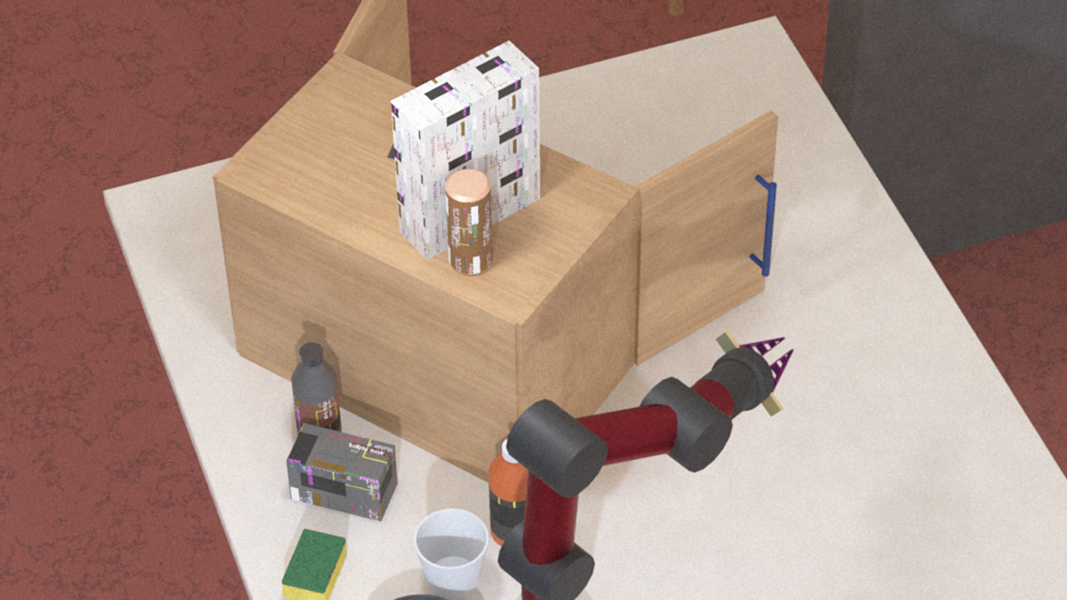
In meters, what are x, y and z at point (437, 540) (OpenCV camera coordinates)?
(-0.119, 0.297, 3.418)

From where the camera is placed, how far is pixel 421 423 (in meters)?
3.521

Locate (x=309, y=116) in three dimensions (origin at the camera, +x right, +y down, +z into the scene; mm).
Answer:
(-284, -233, 3494)

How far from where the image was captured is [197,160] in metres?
5.015

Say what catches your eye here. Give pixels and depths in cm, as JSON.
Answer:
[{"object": "cup", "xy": [451, 550], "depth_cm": 343.6}, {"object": "box", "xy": [342, 472], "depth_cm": 343.5}]

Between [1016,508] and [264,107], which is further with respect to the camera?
[264,107]

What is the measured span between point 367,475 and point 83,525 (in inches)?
45.97

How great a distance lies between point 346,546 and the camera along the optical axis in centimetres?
343.6

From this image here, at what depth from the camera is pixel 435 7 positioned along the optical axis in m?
5.281

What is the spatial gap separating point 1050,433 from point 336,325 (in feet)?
5.133

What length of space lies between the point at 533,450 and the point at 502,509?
14.07 inches

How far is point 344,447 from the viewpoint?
136.28 inches

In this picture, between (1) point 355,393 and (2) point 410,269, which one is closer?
(2) point 410,269

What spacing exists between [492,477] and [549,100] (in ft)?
2.607

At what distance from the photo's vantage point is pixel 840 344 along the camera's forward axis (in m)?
3.673

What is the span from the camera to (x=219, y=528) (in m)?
4.460

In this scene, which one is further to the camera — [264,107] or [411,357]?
[264,107]

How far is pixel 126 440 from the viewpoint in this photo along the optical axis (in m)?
4.583
